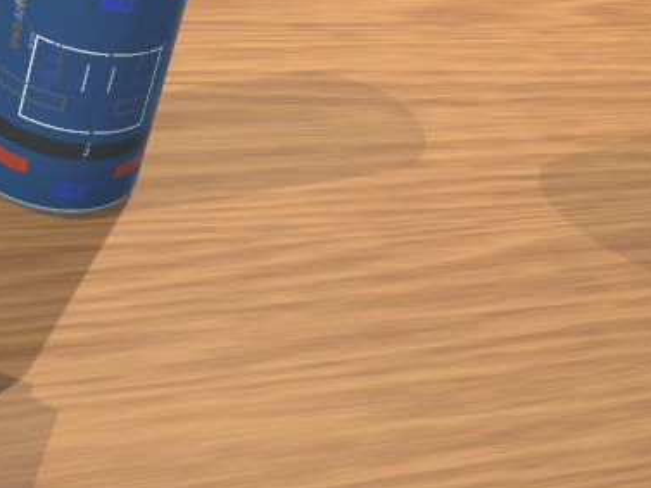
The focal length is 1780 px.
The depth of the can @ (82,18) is 58 centimeters.
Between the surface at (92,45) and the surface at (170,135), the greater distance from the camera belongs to the surface at (170,135).
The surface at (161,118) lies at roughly 70 centimeters from the camera.
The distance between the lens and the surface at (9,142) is 61 centimeters.
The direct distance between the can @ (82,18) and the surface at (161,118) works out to 12 centimeters.
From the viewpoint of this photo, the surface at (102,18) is 58 centimeters away.
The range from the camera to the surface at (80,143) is 61 centimeters.
